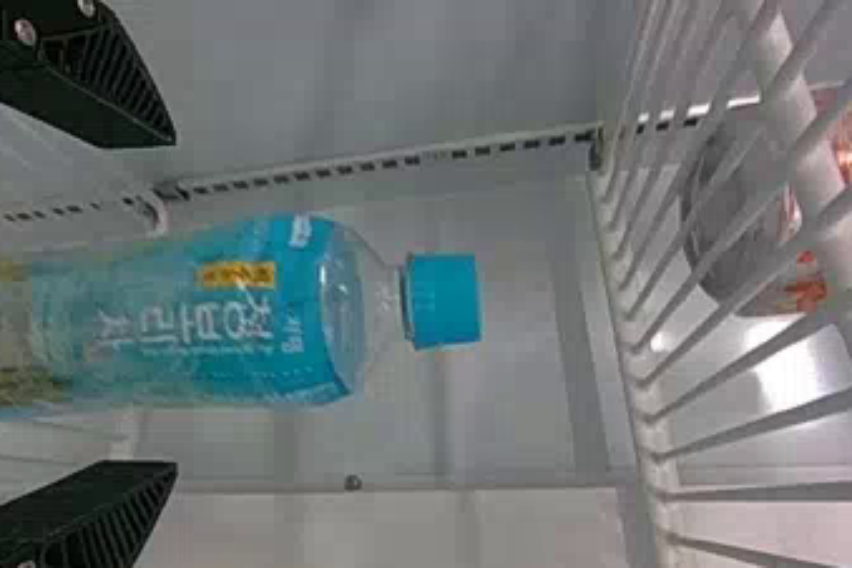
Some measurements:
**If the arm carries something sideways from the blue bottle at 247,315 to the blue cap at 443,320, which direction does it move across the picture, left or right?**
right

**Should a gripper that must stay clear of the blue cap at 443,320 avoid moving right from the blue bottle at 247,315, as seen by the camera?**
yes

